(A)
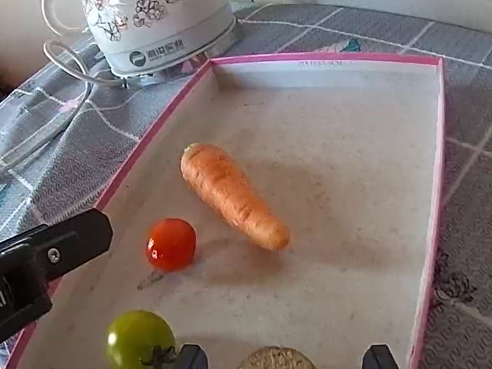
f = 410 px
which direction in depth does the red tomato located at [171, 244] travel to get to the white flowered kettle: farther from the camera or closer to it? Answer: farther
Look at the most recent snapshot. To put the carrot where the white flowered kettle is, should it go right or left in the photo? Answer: left
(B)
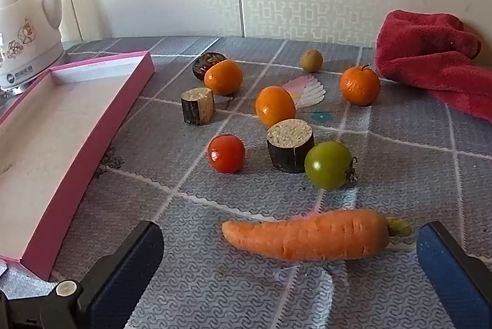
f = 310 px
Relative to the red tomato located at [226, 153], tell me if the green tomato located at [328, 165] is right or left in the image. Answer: right
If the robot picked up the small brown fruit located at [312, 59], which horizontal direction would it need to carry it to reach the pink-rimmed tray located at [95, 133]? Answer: left
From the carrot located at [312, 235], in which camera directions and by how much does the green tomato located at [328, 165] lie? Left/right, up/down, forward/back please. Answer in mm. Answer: right: 14 mm, up: 34 mm and forward: 41 mm
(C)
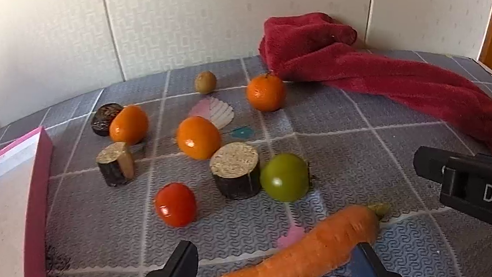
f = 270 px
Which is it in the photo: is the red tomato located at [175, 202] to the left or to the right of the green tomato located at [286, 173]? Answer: left
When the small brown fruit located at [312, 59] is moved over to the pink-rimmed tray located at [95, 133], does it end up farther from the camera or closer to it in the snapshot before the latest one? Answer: closer
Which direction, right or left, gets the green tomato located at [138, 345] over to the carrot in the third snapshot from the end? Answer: right
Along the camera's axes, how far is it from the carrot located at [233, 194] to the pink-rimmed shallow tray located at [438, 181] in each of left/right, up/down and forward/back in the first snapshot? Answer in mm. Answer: right: 100 mm, up: 4 mm and back: 30 mm
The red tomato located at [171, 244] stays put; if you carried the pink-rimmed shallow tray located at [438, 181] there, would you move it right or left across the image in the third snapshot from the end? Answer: left
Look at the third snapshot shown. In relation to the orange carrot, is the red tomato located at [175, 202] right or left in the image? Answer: left
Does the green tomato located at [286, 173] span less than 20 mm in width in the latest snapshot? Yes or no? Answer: no
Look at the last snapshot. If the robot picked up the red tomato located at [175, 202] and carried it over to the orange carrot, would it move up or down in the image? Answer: down
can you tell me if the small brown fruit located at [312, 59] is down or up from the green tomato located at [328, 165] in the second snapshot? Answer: up
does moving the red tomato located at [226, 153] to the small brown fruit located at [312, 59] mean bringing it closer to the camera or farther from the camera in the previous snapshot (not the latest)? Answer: farther
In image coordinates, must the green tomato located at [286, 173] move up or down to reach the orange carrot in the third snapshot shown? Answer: down
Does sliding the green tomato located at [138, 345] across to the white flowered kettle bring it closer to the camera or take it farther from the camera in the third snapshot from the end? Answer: farther
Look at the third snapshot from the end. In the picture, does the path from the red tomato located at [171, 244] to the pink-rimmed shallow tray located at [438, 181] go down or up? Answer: up
